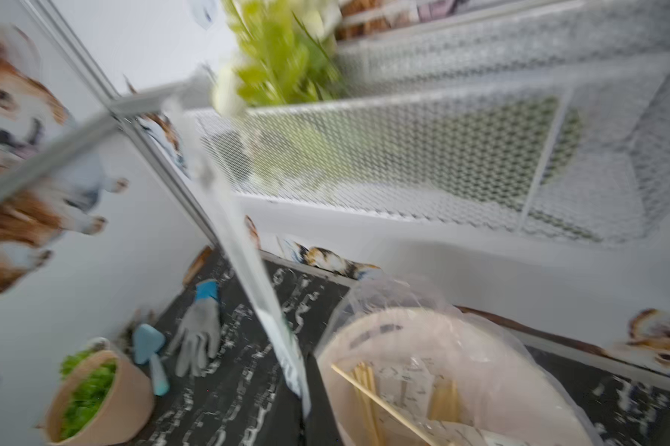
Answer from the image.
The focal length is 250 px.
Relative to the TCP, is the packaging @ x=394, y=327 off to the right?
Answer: Yep.
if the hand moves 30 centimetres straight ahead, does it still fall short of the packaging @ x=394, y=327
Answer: Nope.
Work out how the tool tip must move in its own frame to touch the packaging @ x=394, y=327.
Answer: Right: 8.5 centimetres; down: 10.9 centimetres; forward: 12.1 centimetres.
